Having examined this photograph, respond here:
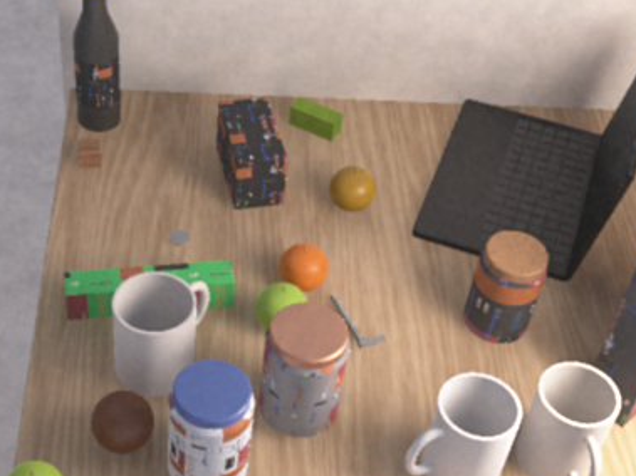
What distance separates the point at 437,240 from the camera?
1.498 meters

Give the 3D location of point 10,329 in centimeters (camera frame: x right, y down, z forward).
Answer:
(-61.7, 18.4, 231.7)

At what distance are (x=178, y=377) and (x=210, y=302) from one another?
0.803 ft

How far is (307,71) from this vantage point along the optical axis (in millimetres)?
1660

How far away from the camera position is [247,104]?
1539mm

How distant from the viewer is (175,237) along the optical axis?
146.3cm

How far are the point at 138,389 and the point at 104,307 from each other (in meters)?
0.120

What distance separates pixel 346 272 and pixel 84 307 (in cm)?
32.7

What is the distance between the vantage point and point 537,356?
1.388 meters

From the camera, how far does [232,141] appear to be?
148.3cm

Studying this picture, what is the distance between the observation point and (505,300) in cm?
133.6

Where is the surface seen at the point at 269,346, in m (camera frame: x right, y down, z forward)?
(-0.050, 0.112, 1.206)

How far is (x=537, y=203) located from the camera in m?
1.560

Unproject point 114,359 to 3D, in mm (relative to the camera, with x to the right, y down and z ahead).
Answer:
(-227, 136, 1294)

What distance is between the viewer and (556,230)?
152.7cm
